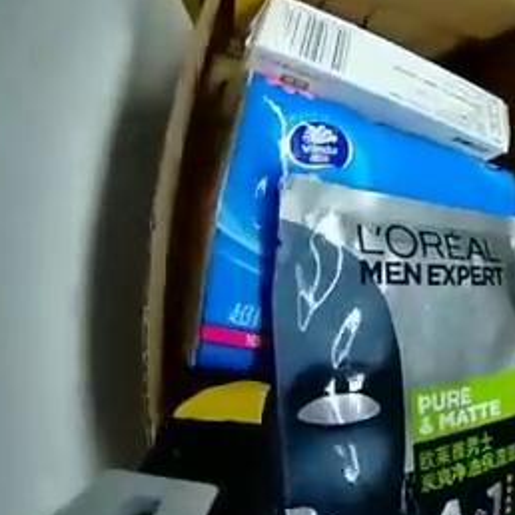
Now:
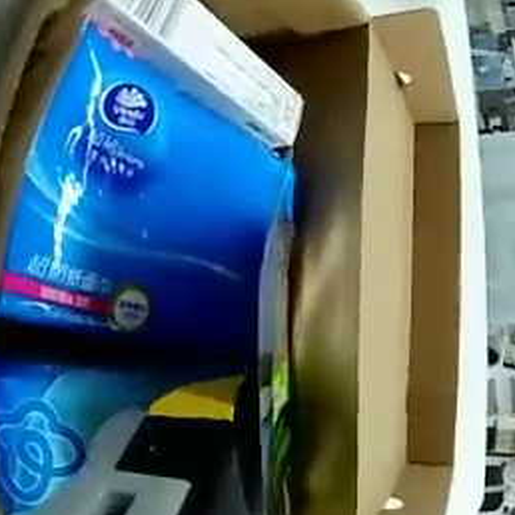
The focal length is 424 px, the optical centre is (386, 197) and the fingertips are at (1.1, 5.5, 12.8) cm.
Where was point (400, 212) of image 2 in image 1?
out of view
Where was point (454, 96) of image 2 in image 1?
out of view
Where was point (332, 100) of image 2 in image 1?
out of view
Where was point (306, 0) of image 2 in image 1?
[474, 4]
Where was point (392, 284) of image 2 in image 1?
out of view
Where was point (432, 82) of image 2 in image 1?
out of view
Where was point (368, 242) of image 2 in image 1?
out of view
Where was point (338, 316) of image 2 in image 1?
out of view
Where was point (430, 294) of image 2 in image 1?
out of view
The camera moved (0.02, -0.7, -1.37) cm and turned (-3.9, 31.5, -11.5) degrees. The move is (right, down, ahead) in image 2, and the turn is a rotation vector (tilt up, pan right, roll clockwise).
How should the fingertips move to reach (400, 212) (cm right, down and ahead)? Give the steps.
Same point in image 1: out of view, so can't triangulate
Estimated depth ≈ 29.2 cm
Right of the camera = (x − centre x) × depth / focal length = (400 − 386) × 29.2 / 424 = 1.0 cm
Down from the camera = (y − centre y) × depth / focal length = (212 − 197) × 29.2 / 424 = 1.0 cm
From the fingertips = (right, down, depth) − fingertips = (1.0, 1.0, 29.2) − (1.1, 5.5, 12.8) = (-0.1, -4.5, 16.4) cm
Between the fingers? no
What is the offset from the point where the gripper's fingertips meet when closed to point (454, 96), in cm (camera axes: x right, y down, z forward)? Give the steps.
Same point in image 1: out of view, so can't triangulate
Estimated depth ≈ 32.7 cm
Right of the camera ≈ 5.3 cm
Down from the camera ≈ -8.0 cm
From the fingertips = (right, down, depth) − fingertips = (5.3, -8.0, 32.7) − (1.1, 5.5, 12.8) = (4.2, -13.5, 19.9) cm
Between the fingers? no
